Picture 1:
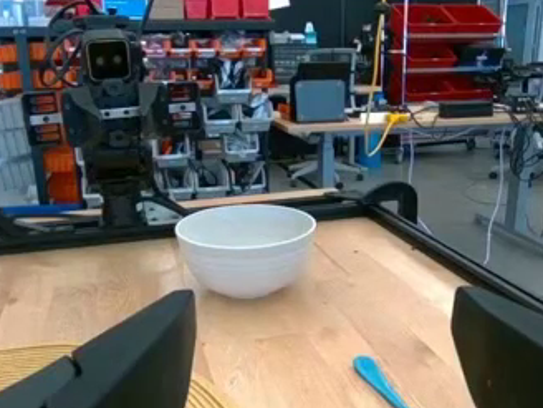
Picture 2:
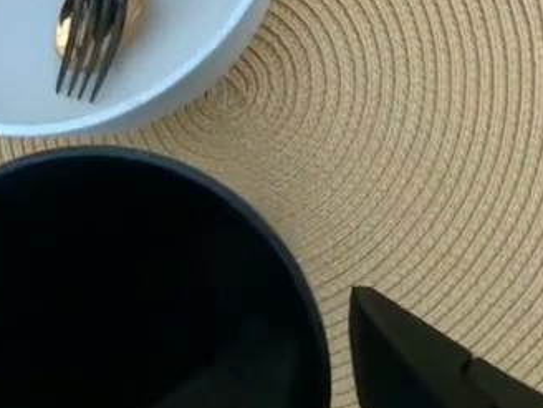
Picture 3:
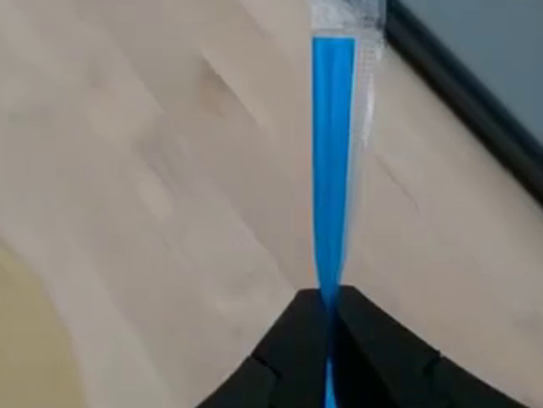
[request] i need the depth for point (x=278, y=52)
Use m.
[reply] 0.38 m
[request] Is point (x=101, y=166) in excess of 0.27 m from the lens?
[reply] yes
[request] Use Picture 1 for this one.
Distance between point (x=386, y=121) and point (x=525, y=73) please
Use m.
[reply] 1.47 m
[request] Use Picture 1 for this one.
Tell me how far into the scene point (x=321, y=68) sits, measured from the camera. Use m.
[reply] 2.36 m
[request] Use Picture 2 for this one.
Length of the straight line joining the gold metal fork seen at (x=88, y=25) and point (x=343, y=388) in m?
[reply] 0.17 m
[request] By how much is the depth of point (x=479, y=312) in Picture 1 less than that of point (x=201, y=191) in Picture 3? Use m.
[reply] 0.25 m
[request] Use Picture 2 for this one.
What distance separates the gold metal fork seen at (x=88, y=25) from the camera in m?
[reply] 0.21 m
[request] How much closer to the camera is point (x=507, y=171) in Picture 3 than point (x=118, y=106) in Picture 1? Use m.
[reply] 0.23 m
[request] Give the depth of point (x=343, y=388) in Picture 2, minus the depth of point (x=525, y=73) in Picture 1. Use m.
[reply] -3.10 m
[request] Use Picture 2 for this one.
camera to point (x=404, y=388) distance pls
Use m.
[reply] 0.07 m
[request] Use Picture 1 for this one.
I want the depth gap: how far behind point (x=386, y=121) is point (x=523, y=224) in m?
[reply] 0.65 m
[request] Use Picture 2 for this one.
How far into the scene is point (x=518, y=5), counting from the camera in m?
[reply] 0.21 m
